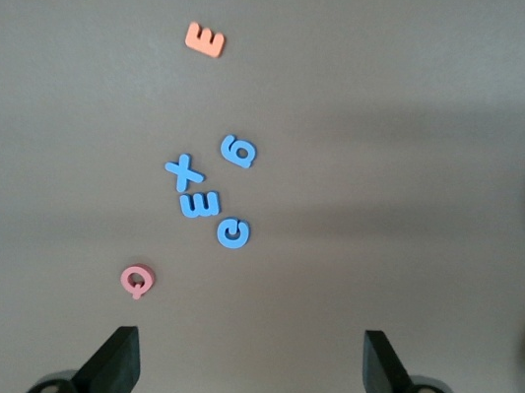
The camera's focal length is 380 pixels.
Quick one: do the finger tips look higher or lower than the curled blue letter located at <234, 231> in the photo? The finger tips are lower in the photo.
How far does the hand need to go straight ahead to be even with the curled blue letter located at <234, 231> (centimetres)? About 22.5 centimetres along the axis.
